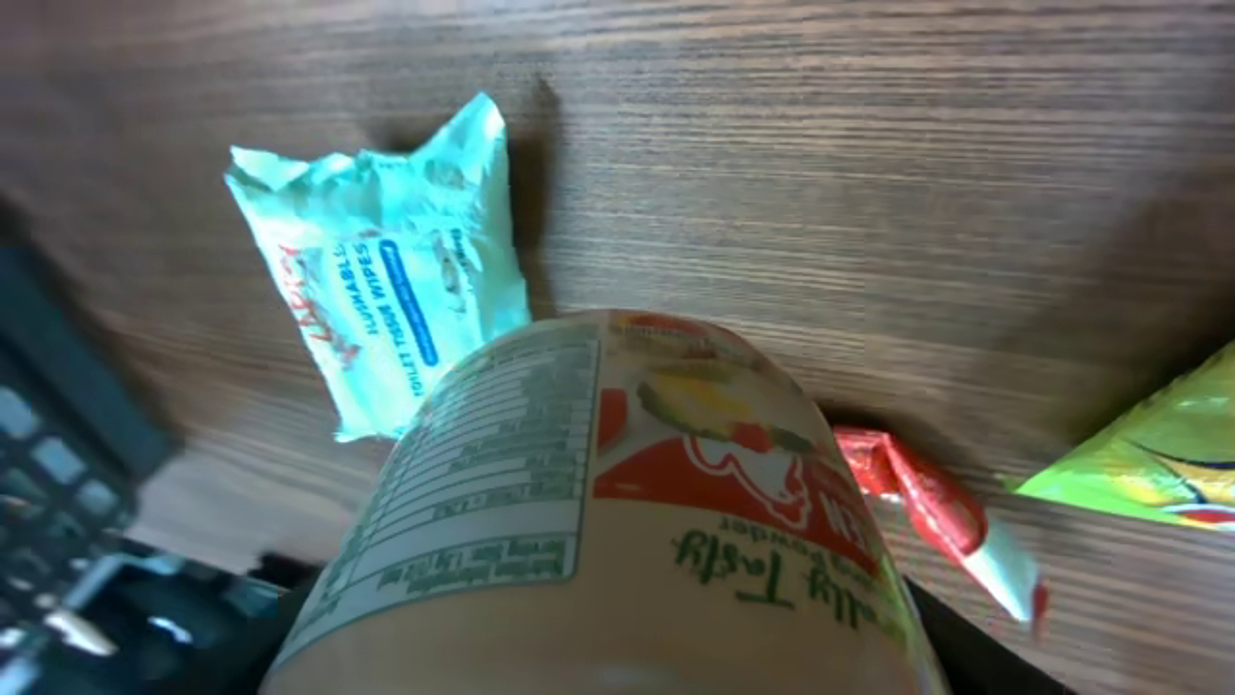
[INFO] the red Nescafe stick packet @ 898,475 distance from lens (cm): 20.1
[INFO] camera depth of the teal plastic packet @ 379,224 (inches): 6.4
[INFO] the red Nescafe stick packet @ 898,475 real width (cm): 2.0
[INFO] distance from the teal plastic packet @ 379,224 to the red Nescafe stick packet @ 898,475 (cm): 17.4
